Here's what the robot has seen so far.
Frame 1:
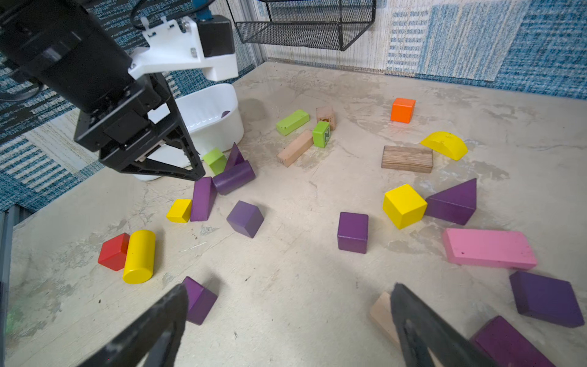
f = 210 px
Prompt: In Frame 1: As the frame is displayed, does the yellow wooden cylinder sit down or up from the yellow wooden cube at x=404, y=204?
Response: down

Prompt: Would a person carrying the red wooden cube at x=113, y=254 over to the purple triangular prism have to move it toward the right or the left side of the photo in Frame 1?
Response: right

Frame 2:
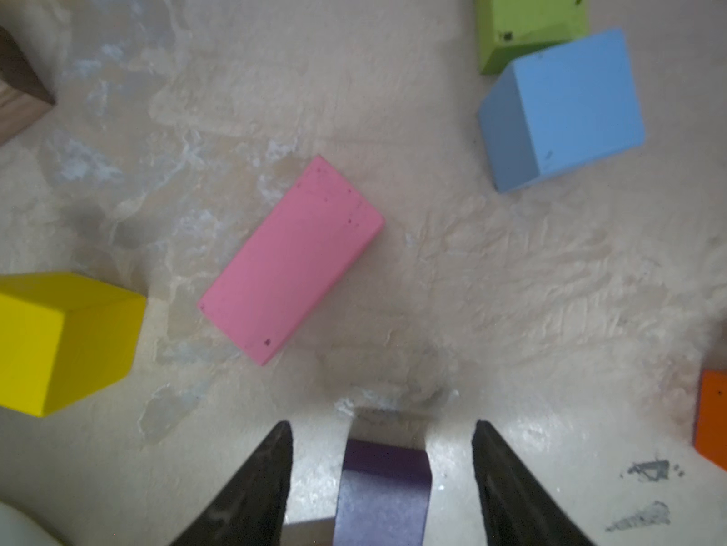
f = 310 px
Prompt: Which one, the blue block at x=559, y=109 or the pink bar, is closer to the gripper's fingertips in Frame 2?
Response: pink bar

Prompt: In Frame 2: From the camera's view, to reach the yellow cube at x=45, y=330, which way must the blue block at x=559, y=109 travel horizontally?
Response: left

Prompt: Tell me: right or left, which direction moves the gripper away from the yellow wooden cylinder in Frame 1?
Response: right

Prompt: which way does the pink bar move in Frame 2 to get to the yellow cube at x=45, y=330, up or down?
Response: down

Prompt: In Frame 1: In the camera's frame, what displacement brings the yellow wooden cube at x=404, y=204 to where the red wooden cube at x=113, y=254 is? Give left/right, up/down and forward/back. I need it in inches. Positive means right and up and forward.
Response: (-13.7, -2.5, +1.8)

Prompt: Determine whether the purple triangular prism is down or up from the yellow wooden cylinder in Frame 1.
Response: up

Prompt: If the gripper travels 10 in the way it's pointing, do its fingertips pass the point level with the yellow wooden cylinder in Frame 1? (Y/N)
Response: Y.

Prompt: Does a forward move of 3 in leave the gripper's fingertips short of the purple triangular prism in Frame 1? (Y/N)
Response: Y.

